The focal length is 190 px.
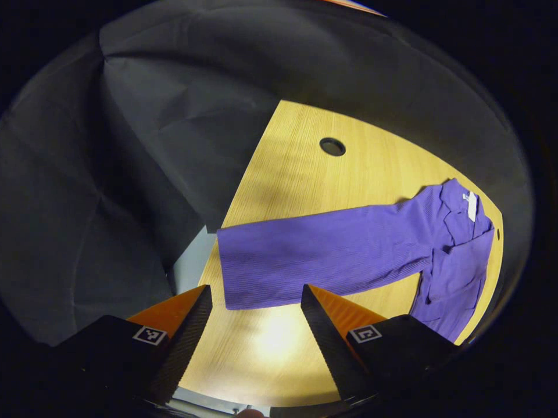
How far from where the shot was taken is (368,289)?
9.13 inches

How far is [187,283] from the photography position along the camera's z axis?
0.749m

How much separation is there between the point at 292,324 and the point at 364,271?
13.3 cm

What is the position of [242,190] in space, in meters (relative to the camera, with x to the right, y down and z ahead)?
(-0.052, -0.030, 0.265)

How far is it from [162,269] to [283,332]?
62.5cm

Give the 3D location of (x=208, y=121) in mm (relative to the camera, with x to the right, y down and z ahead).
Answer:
(-187, -281, 439)

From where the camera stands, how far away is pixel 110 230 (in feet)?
1.166

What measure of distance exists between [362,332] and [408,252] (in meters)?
0.269

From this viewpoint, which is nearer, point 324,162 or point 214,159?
point 324,162

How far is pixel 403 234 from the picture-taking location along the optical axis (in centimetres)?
27.7

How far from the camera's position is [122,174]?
1.314 ft

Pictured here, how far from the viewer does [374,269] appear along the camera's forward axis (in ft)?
0.805

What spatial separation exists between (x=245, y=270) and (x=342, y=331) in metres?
0.168

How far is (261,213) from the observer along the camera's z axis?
25.6 cm

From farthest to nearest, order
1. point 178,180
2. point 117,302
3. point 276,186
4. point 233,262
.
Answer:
point 178,180
point 117,302
point 276,186
point 233,262

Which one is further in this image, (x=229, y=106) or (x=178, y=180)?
(x=178, y=180)

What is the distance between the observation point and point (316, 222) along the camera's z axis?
26.1 cm

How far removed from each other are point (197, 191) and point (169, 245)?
1.047 ft

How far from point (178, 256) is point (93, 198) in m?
0.564

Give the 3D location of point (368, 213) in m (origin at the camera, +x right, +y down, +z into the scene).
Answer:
(0.146, 0.007, 0.279)

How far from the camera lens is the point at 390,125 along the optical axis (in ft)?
1.246

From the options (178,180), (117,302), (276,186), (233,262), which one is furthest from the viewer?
(178,180)

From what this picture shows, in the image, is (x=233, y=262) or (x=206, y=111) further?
(x=206, y=111)
